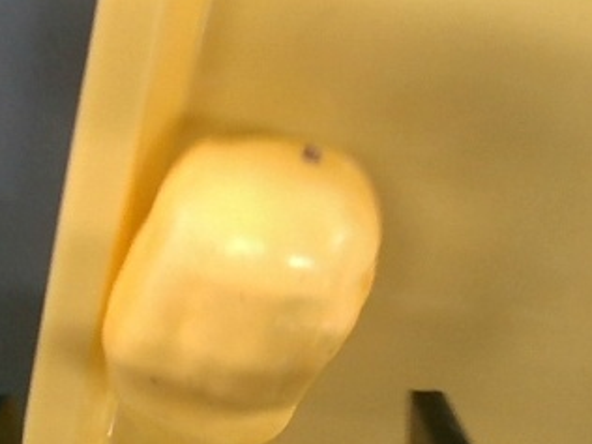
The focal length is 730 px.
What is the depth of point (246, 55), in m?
0.193
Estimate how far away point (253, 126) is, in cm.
20.1
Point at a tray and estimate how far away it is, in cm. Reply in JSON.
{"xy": [555, 88], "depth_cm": 20.4}
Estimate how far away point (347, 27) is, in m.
0.192
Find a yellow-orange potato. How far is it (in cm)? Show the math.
Pixel: (240, 285)
Endpoints: (128, 255), (336, 354)
Size in pixels = √((336 − 128)² + (354 − 255)²) = 230 px
Actual size ≈ 5.6 cm
Depth = focal length × actual size / size in pixels = 730 × 5.6 / 230 = 17.8 cm
